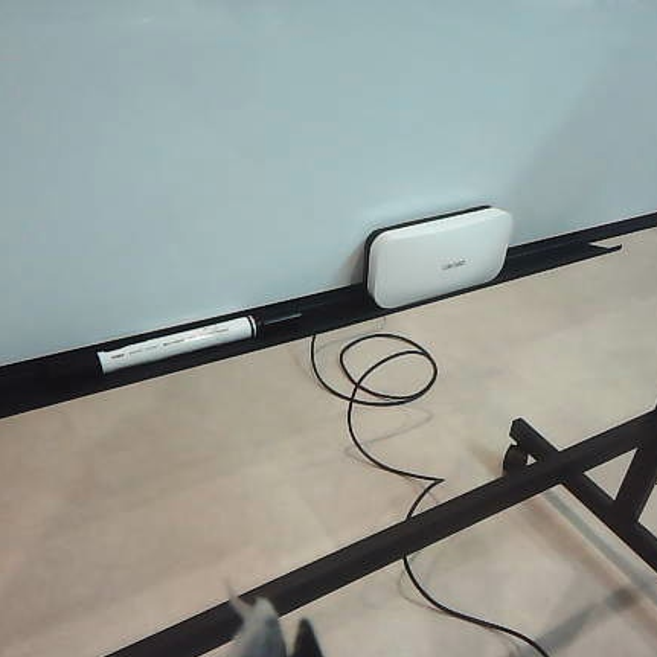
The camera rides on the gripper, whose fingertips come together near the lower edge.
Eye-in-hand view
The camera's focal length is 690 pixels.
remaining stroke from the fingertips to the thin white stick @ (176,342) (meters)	0.35
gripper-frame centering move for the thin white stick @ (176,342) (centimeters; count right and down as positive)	[-11, 13]
